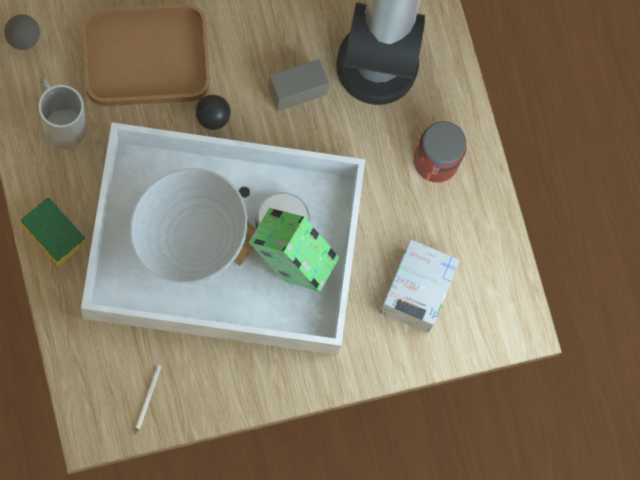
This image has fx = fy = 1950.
### Camera distance of the bowl at (188, 225)?
3.04 metres

### Estimate depth: the spot at pixel (97, 271).
3.05 metres

### At what distance from the camera does the ball at (213, 112) appear?
3.08 metres

### Which is the closer of the two, the spot at pixel (506, 147) or the box at (419, 286)?
The box at (419, 286)

### Range to the spot at pixel (529, 334)?
3.08 metres

### What is the direct line distance between the bowl at (188, 225) and the box at (419, 286)?
0.37 metres

### i need the depth for the spot at pixel (470, 161)
3.15 metres

